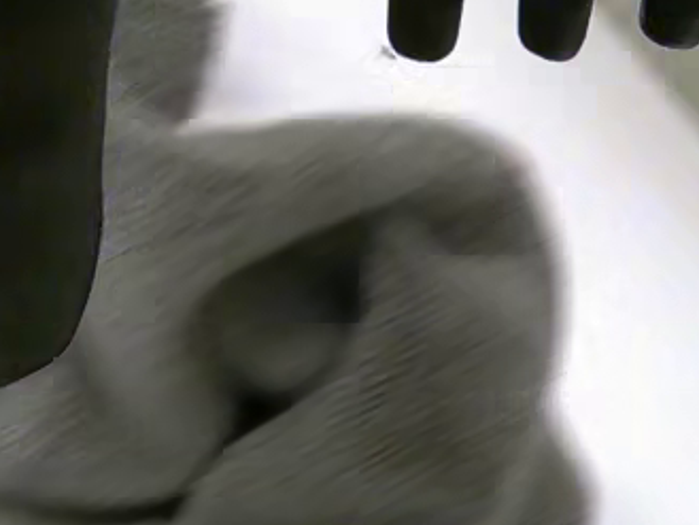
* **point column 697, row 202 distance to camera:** 0.659 m
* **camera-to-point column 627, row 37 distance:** 0.890 m
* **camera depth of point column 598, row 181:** 0.614 m
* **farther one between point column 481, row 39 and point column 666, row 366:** point column 481, row 39
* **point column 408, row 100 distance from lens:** 0.607 m
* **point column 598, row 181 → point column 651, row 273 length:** 0.098 m
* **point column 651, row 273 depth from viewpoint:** 0.543 m
